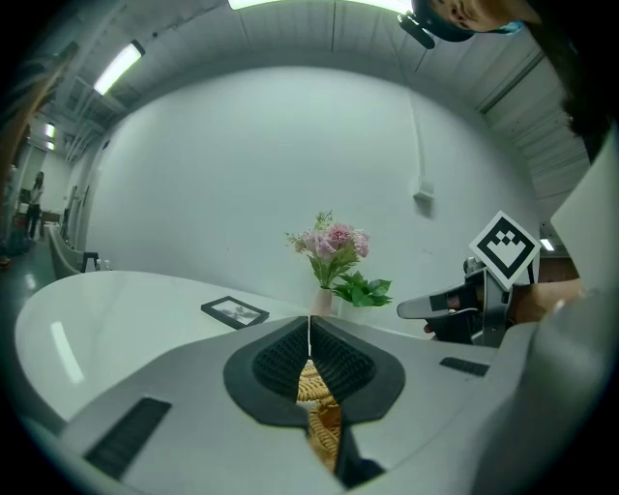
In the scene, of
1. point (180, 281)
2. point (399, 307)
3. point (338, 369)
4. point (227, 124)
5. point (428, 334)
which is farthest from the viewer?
point (227, 124)

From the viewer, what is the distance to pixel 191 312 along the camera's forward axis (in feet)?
0.986

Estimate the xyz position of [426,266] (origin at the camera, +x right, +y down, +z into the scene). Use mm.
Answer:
(530, 91, 569)

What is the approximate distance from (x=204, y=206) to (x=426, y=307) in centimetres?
82.5

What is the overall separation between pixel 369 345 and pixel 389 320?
648 mm

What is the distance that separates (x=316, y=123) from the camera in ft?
1.995

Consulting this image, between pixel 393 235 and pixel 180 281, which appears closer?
pixel 180 281

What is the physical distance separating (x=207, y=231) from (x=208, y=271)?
7.05 inches

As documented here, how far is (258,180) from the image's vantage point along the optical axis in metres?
0.591

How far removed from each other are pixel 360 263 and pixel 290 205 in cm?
36.9

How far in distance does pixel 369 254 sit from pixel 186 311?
2.117ft

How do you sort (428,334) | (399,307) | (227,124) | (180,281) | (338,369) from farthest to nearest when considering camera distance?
(227,124)
(428,334)
(180,281)
(399,307)
(338,369)

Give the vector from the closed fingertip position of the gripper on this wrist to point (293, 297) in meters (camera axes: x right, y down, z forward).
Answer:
(-0.077, 0.149, 0.453)

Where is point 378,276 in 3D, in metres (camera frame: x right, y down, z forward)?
(0.280, 0.121, 0.567)

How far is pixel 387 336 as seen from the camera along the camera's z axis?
68 mm

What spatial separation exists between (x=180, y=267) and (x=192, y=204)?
12.41 inches

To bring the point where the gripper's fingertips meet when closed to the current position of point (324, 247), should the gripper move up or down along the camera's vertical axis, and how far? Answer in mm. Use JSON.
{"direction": "up", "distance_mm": 51}

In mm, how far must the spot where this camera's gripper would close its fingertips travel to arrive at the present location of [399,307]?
143

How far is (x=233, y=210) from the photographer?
1.919ft

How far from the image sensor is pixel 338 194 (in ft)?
1.921

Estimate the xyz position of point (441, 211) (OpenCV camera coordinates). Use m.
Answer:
(0.661, -0.180, 0.585)

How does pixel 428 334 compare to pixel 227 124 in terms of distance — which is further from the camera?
pixel 227 124

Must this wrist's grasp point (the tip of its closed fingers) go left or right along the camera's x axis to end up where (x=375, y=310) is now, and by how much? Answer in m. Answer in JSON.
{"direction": "right", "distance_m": 0.266}

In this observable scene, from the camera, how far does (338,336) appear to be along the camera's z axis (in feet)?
0.237

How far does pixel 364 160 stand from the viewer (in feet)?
1.952

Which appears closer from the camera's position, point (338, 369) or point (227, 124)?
point (338, 369)

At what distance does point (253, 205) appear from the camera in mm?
585
